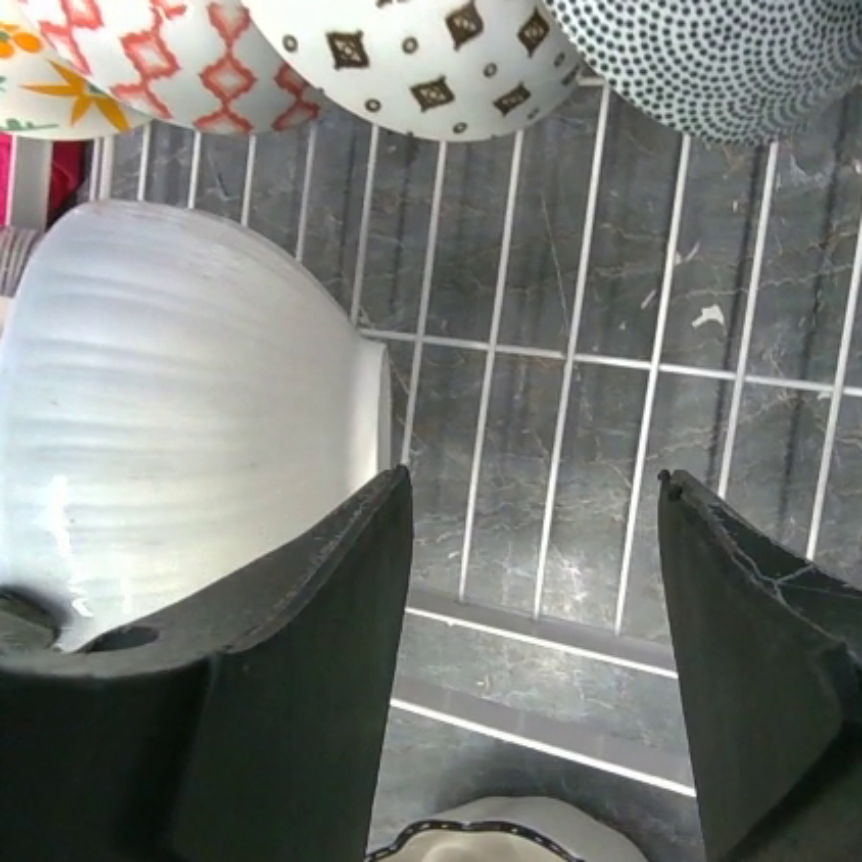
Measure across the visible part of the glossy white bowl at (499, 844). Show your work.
Real size ≈ 8.6 cm
Edges: (389, 845), (634, 845)
Apparent size = 634 − 389 = 245 px
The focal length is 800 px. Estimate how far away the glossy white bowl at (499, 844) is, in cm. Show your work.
Distance = focal length × real size ÷ apparent size = 800 × 8.6 ÷ 245 = 28.1 cm
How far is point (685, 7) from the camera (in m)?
0.159
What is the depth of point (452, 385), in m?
0.311
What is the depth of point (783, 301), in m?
0.267
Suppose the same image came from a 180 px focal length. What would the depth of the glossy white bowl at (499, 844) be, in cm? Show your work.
Distance = focal length × real size ÷ apparent size = 180 × 8.6 ÷ 245 = 6.3 cm
